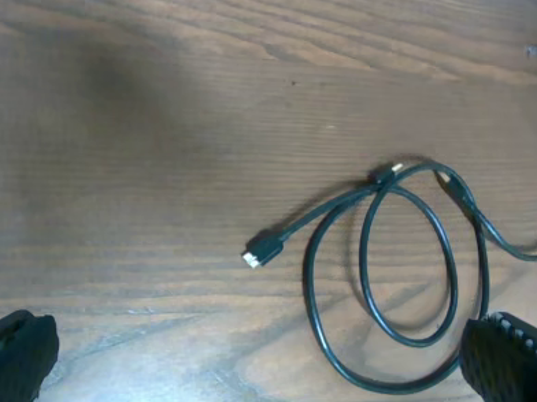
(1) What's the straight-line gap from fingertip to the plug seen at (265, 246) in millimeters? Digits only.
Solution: 200
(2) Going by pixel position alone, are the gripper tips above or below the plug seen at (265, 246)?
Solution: below
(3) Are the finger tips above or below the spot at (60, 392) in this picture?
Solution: above
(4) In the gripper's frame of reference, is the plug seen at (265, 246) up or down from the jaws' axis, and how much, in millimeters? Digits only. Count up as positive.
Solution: -97
